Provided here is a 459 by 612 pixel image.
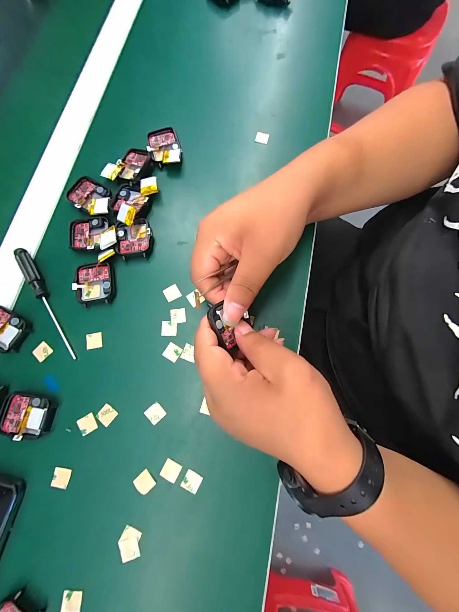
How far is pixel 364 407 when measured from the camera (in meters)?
0.31

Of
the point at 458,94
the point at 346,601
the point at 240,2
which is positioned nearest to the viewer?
the point at 458,94

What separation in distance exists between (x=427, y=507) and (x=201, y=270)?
259 mm

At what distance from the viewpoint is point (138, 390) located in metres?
0.24

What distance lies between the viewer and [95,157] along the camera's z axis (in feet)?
1.02

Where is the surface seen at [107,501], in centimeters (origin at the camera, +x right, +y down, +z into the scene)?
(-10.6, 17.1, 21.6)

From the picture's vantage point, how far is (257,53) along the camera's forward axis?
1.148 ft

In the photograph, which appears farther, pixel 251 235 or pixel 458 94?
pixel 458 94

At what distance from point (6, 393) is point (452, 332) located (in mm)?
406

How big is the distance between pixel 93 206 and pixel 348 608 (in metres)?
1.09

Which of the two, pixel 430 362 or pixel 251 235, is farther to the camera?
pixel 430 362

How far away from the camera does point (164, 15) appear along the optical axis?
0.36 m

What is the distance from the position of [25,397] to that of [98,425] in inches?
2.86

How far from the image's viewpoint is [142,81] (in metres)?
0.34

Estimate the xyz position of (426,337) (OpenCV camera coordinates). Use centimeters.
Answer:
(18.1, 2.9, 22.7)

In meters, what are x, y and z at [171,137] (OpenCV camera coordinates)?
(-0.069, -0.203, 0.298)

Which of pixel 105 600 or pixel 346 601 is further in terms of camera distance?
pixel 346 601

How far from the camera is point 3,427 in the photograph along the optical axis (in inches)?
8.76

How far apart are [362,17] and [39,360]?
1.17 metres

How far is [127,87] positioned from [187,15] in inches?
6.23

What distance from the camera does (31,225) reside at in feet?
0.92

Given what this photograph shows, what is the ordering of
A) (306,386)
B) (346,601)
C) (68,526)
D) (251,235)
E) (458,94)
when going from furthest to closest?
(346,601) > (458,94) > (68,526) > (251,235) > (306,386)

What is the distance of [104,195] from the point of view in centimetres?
28.3
